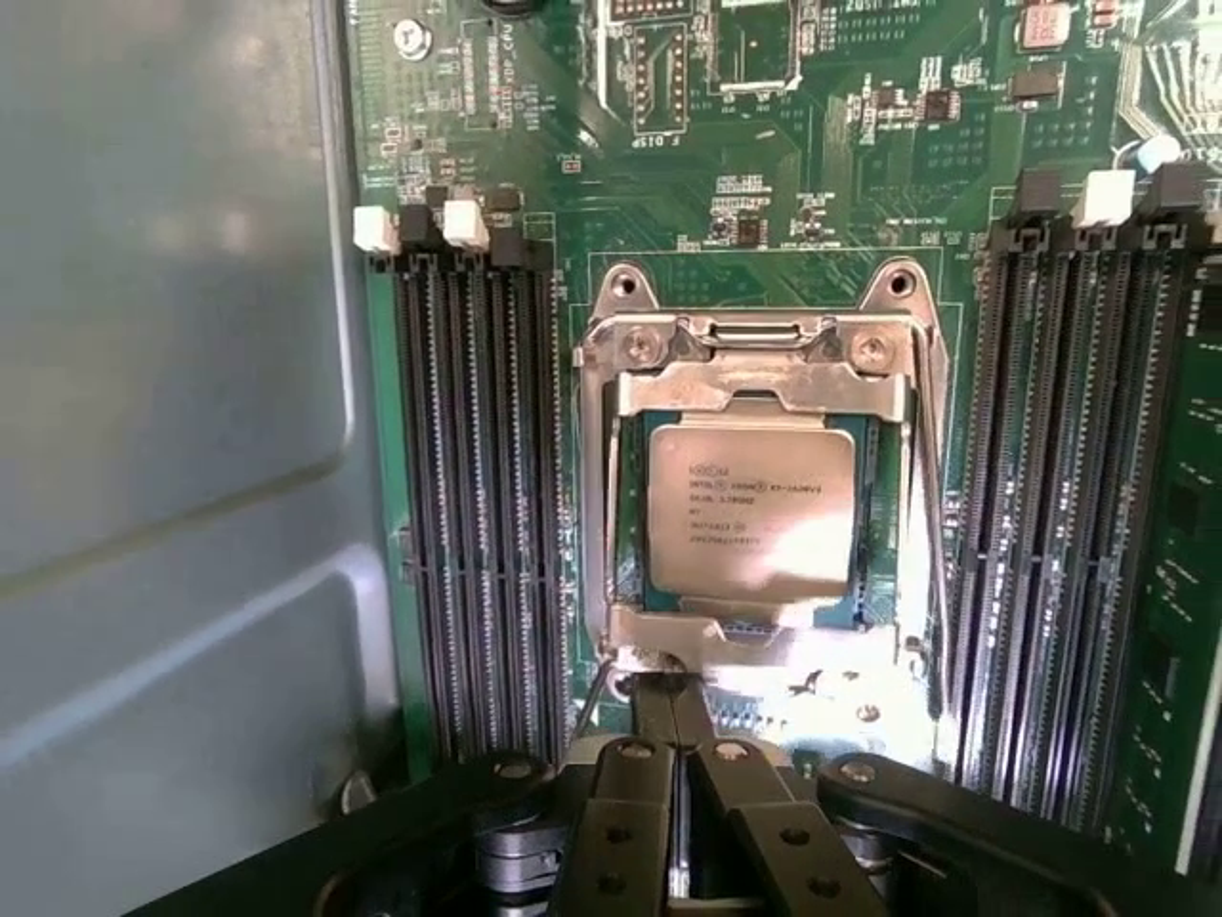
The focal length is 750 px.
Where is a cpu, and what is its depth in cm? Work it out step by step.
Position in the image: (747, 514)
Opposite edges: (647, 506), (853, 515)
Size in the image = sqrt((853 - 647)^2 + (515 - 506)^2) = 206 px
True size ≈ 4.3 cm
Distance from the camera = focal length * true size / size in the image = 750 * 4.3 / 206 = 15.7 cm
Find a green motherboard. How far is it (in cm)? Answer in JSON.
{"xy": [764, 117], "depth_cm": 14.9}
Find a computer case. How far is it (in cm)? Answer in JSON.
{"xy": [172, 383], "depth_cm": 12.9}
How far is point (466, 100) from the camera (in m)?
0.163
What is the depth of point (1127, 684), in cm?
14.9
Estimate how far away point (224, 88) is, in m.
0.138
